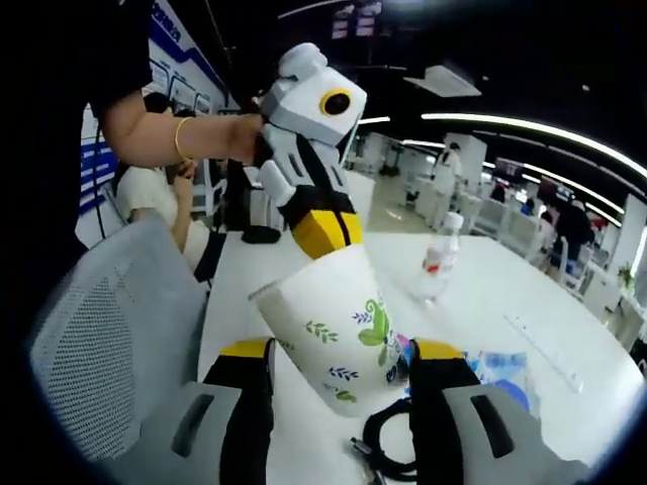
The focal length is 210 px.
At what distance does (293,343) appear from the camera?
80mm

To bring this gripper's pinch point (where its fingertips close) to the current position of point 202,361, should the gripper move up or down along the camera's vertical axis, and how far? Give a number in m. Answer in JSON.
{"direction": "down", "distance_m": 0.088}

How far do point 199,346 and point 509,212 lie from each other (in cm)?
304.3

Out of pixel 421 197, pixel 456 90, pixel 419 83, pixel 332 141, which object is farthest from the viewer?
pixel 421 197

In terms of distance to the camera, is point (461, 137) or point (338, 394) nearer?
point (338, 394)

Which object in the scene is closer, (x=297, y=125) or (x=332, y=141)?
(x=297, y=125)

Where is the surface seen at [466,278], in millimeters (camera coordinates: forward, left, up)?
(494, -347, -87)

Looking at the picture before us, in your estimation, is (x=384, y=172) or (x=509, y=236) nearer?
(x=509, y=236)

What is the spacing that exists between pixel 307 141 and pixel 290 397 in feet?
0.85

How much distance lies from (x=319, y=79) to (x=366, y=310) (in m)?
0.15

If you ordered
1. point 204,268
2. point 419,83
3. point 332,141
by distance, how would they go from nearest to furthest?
point 332,141 → point 204,268 → point 419,83

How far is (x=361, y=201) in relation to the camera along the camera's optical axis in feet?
6.83

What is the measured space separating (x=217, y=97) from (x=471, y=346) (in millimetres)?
4729

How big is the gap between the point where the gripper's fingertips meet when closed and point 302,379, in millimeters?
143

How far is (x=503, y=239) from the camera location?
6.904 feet

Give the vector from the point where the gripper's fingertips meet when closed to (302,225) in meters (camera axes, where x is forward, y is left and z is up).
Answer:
(0.006, 0.033, 0.068)

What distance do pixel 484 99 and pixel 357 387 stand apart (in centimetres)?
460.0

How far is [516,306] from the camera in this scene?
38.8cm

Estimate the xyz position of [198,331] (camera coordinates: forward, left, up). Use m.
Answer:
(0.247, 0.203, -0.126)

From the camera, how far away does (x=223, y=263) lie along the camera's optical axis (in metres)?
0.40

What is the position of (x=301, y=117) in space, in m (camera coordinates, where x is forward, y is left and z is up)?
(0.143, 0.027, 0.100)

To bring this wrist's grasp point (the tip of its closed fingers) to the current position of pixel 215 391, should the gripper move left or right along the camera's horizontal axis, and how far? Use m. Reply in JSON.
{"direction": "left", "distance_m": 0.055}

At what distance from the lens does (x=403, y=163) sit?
5.08 meters

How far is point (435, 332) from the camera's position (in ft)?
1.01

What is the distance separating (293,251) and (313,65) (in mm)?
417

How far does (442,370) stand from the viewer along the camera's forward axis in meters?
0.07

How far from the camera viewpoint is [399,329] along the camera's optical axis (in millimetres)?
311
